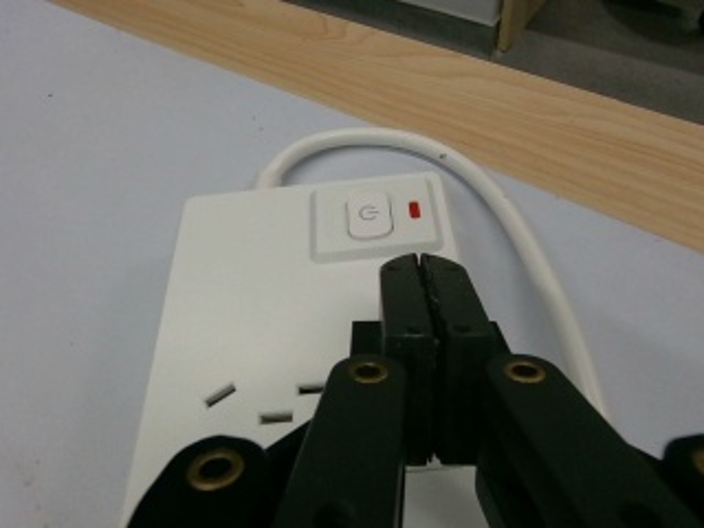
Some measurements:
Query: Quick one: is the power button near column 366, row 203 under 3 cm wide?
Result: Yes
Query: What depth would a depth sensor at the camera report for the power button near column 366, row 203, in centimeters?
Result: 14.6 cm
